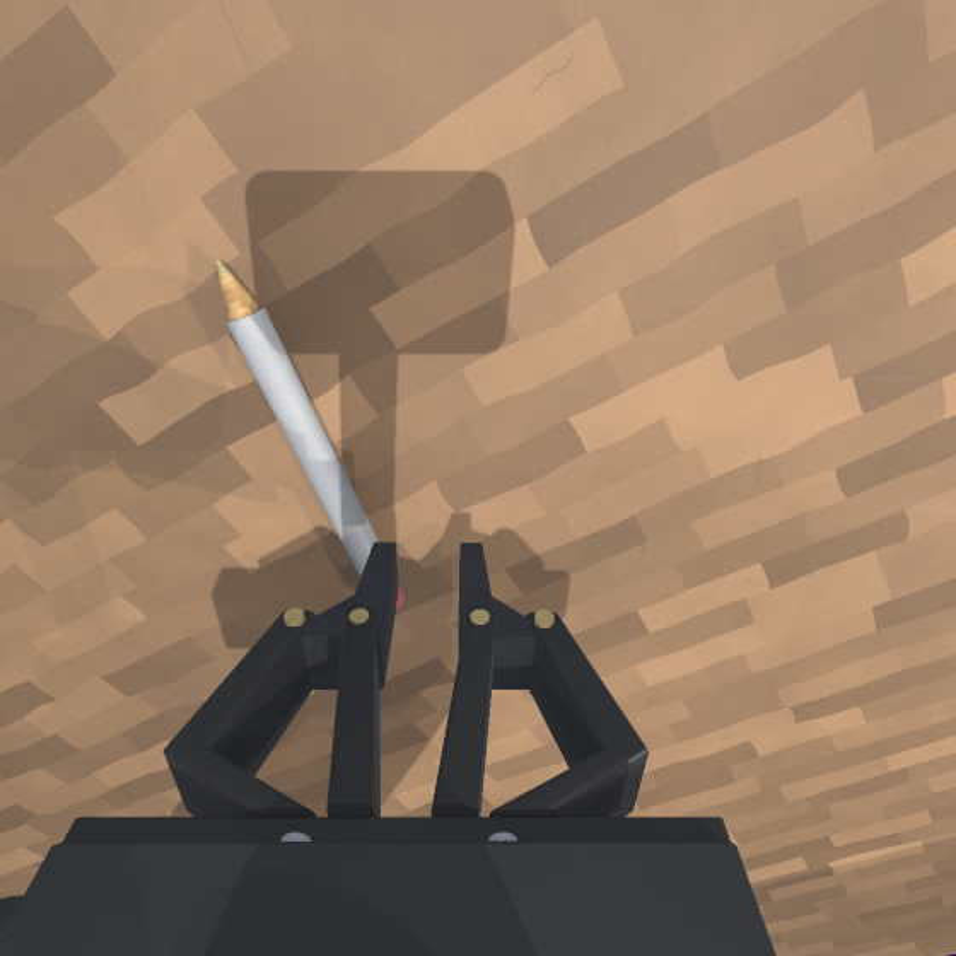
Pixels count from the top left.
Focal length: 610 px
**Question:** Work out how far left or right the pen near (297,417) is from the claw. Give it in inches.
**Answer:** 1.4 inches to the left

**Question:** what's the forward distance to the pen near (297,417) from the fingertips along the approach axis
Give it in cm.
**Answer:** 1.7 centimeters

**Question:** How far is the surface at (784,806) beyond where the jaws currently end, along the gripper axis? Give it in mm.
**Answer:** 30 millimeters

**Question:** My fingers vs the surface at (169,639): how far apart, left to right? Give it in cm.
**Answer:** 10.0 centimeters to the left

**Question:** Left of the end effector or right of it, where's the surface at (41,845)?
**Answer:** left

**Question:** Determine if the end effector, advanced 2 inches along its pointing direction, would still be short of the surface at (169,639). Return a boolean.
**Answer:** false

